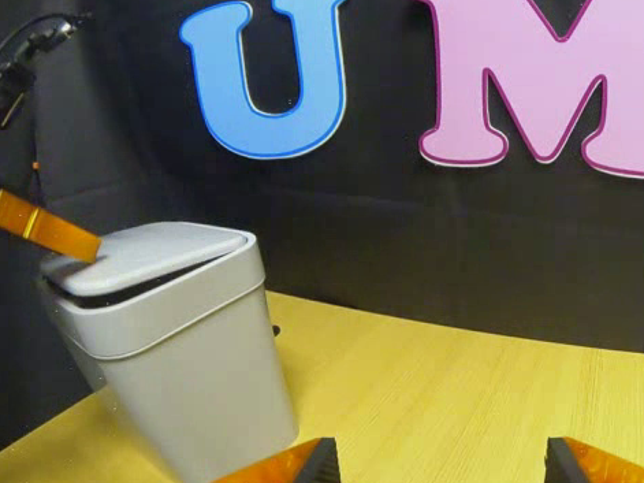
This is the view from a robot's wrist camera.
Give me the range from the camera to the surface at (x=414, y=201). In centimetres, please. Digits only.
58.0

Give me the range from the camera to the surface at (x=386, y=424). In centimetres, please. Digits only.
50.0

Give me the range from the camera to the surface at (x=286, y=69). In centimetres, please. Digits only.
57.9

Give me the range from the camera to the surface at (x=583, y=25). In centimetres, please. Digits only.
35.7

